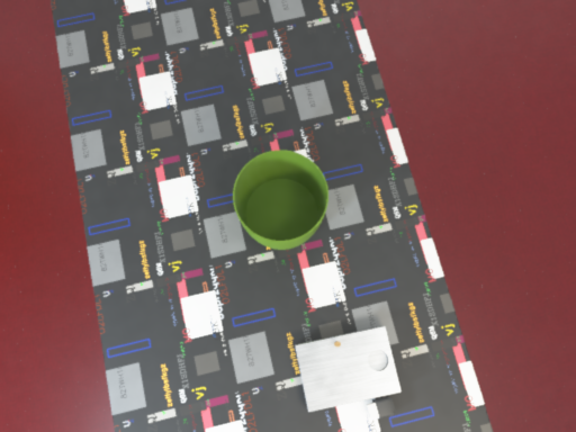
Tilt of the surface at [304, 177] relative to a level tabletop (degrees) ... 84°
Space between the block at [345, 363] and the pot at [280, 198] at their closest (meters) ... 0.137 m
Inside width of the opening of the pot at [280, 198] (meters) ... 0.125 m
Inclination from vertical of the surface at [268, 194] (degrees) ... 90°
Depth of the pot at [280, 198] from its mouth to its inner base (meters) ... 0.100 m
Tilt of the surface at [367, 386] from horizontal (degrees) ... 0°
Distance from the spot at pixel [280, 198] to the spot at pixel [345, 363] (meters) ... 0.263 m
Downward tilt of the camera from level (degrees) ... 76°
